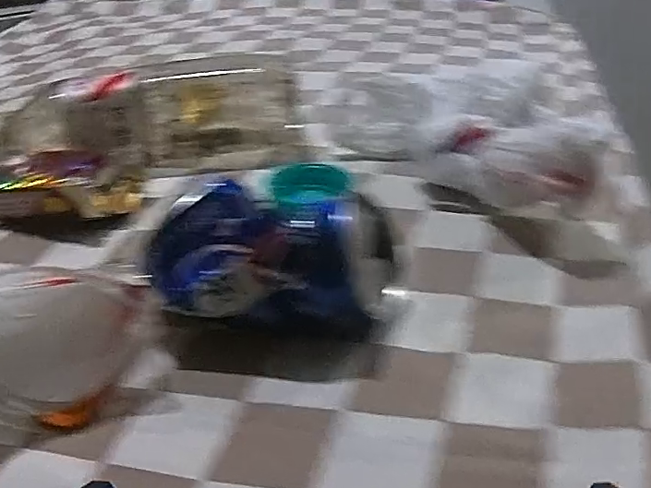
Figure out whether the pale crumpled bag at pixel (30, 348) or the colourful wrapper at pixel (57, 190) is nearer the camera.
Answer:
pale crumpled bag
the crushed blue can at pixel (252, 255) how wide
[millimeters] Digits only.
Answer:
47
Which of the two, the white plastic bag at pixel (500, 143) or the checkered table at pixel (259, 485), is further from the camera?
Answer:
white plastic bag
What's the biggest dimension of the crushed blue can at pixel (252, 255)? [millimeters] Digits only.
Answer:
105
